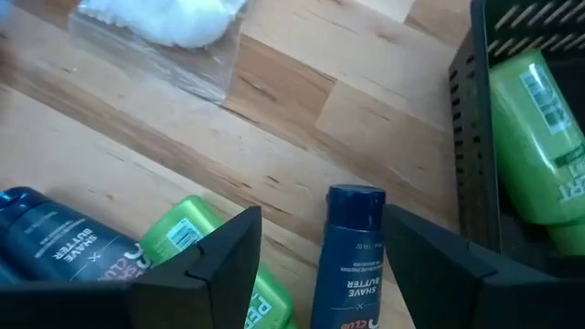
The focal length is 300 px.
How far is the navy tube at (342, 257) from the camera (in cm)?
14.5
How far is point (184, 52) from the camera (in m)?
0.168
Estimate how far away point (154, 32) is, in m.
0.154
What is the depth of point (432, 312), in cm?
7.4
